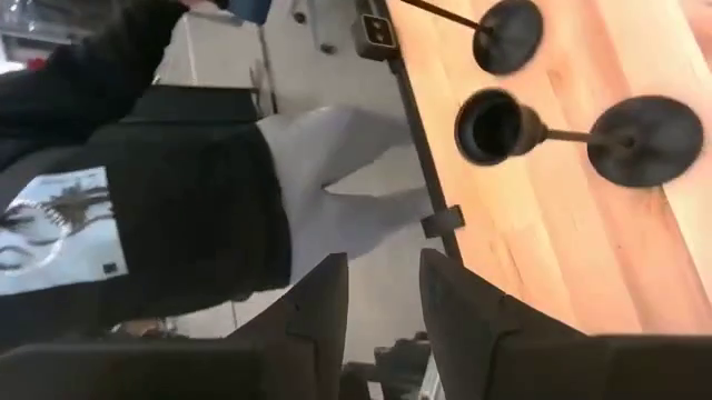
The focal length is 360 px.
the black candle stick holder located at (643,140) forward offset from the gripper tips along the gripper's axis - 17 cm
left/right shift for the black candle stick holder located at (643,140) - 21 cm to the right
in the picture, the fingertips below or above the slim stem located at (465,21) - below
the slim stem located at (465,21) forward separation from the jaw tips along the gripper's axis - 26 cm
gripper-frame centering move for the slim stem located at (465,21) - 9 cm to the right, 9 cm up
